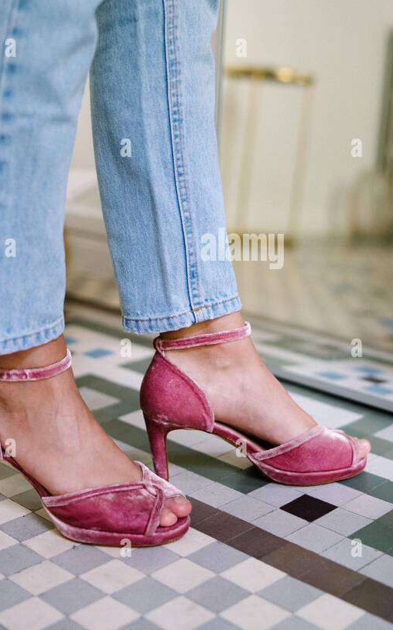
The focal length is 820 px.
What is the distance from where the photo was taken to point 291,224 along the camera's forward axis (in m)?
2.74

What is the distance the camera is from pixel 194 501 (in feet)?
2.28

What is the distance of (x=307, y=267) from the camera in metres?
2.16

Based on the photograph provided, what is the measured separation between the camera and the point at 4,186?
53 centimetres

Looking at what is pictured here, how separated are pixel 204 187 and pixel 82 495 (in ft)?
0.86

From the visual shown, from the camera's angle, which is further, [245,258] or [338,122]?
[338,122]

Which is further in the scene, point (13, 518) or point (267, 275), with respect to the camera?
point (267, 275)

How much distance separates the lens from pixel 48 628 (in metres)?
0.52

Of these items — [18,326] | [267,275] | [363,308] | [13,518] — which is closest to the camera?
[18,326]

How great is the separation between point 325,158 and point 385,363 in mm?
1774

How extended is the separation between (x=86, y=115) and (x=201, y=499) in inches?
22.8

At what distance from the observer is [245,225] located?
8.58ft

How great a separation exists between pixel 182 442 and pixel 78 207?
572 millimetres

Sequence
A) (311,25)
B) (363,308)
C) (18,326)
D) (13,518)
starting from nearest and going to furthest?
(18,326) < (13,518) < (363,308) < (311,25)

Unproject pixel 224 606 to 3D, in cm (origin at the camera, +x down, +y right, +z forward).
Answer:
(19, 2, 54)

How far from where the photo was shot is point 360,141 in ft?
9.37

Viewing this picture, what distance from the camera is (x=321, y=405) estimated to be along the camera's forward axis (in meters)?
0.95

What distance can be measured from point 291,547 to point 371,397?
0.37 meters

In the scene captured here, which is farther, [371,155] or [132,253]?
[371,155]

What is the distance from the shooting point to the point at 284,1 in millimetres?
2476

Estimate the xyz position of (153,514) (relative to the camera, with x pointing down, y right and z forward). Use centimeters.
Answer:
(14, -3, 60)

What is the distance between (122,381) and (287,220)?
1.83 metres

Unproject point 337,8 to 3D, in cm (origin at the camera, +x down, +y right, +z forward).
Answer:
(-102, 47, 269)
